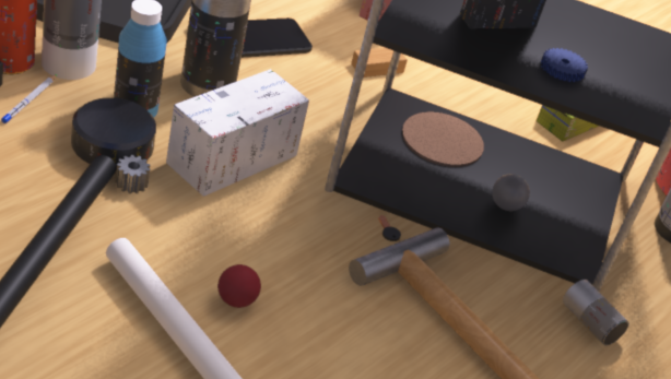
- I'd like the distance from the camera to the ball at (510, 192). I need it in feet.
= 4.0
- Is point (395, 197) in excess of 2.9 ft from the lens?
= yes
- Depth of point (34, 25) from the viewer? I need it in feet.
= 4.1
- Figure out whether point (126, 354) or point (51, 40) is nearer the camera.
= point (126, 354)
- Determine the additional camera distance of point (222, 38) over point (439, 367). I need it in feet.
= 0.6
